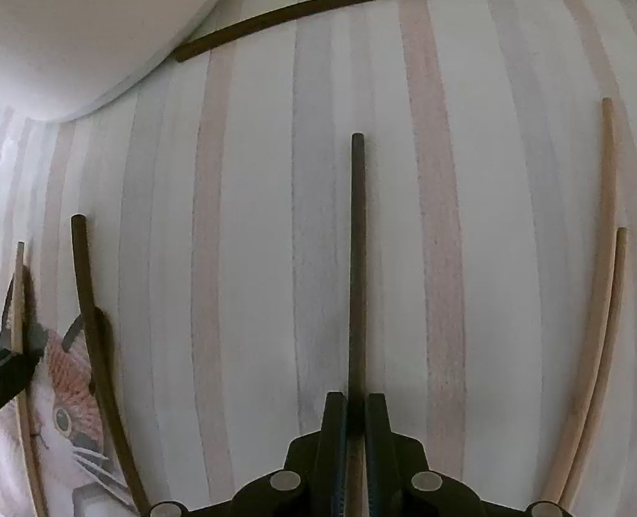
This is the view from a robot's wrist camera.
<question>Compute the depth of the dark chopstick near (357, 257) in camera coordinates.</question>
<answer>12.8cm</answer>
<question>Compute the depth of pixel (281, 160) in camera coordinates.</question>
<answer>13.9cm</answer>
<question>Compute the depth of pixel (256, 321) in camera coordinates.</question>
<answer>13.2cm</answer>
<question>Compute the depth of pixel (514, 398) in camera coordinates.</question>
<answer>11.0cm</answer>
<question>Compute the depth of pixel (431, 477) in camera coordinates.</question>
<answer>6.9cm</answer>
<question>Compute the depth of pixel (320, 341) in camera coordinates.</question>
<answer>12.6cm</answer>
